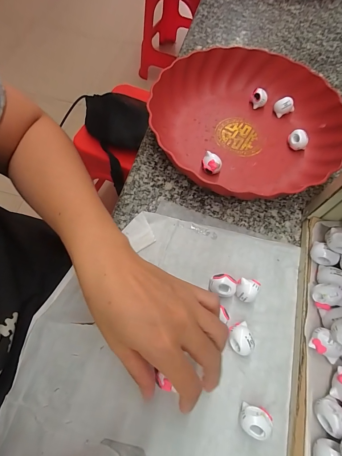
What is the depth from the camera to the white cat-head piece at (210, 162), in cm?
32.1
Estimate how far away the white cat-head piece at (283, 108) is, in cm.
36.8
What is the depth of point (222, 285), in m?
0.25
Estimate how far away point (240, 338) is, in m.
0.23
